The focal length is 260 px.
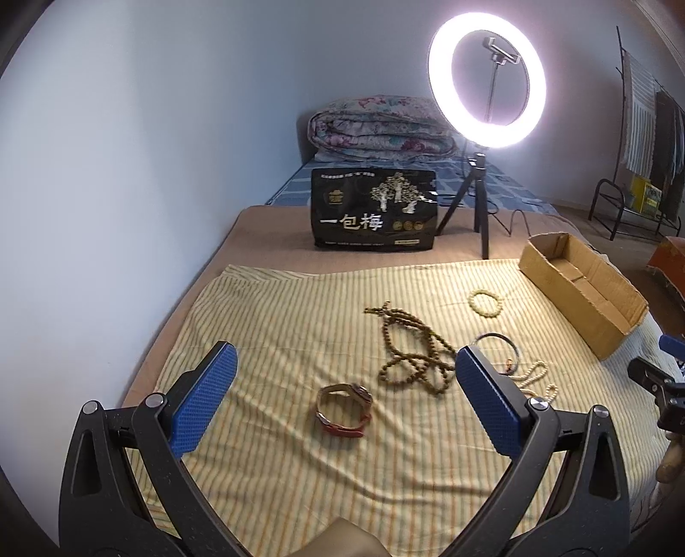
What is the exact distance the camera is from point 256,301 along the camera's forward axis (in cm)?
38.6

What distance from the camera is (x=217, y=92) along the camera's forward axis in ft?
1.464

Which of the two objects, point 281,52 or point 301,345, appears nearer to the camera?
point 301,345

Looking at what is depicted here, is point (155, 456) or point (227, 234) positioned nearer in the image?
point (155, 456)

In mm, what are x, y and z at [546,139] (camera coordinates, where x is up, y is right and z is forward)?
(955, 1482, 1320)

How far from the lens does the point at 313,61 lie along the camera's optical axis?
1215mm

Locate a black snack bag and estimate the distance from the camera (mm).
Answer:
(373, 210), 469 mm

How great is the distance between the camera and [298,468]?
7.78 inches

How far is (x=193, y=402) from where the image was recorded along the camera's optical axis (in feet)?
0.228

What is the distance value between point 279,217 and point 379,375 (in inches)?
18.30

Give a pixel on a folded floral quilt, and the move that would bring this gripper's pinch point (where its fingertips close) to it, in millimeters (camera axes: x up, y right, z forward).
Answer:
[377, 129], offset (678, 157, 948)

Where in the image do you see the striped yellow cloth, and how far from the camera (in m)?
(300, 309), 0.375 m

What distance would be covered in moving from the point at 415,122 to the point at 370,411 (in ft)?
3.831

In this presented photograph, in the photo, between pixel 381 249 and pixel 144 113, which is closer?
pixel 144 113

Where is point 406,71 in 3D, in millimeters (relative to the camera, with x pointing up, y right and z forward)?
(1205, 387, 1234)

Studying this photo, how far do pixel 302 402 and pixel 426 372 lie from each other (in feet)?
0.471

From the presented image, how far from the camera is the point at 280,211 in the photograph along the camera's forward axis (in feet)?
2.127

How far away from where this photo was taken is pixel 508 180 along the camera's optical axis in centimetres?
98.5

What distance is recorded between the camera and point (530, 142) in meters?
1.368

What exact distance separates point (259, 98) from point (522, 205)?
917 millimetres
